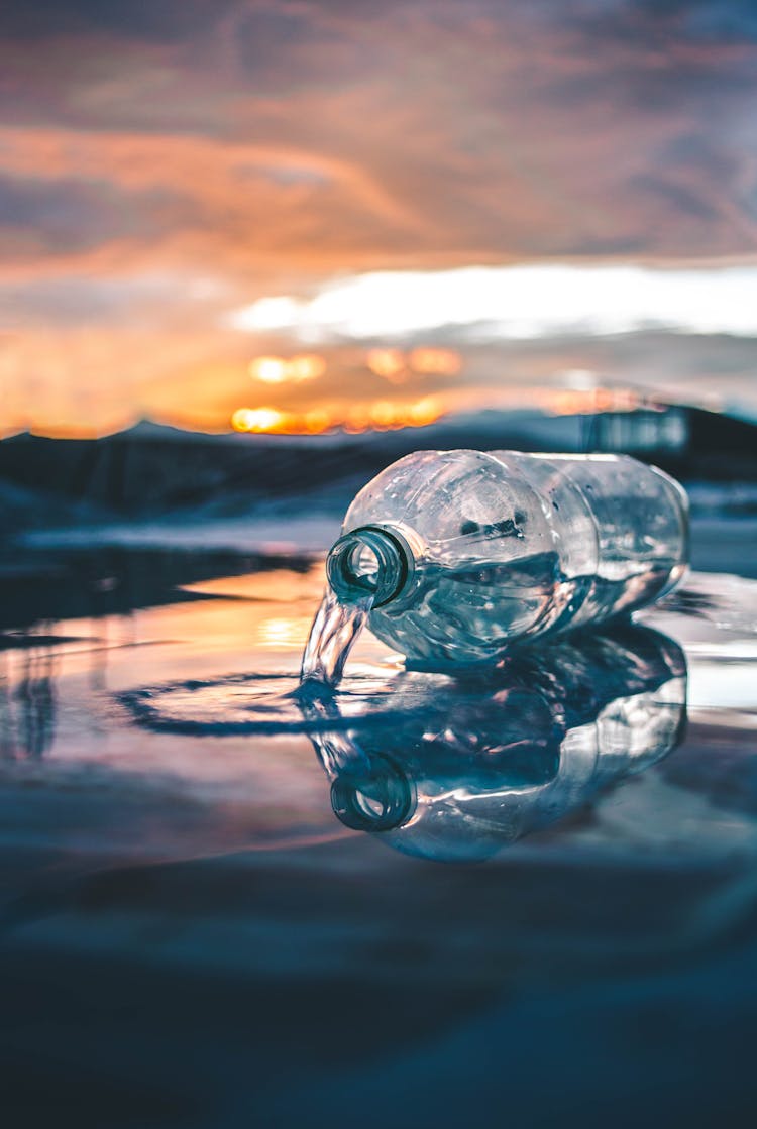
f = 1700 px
[request] the clear plastic bottle seen at 507,549 how wide
[cm]
[reply] 6.1 cm
[request] Tell me how far into the scene the clear plastic bottle seen at 507,549 sits, measured from the camera. [cm]
[reply] 54.9 cm
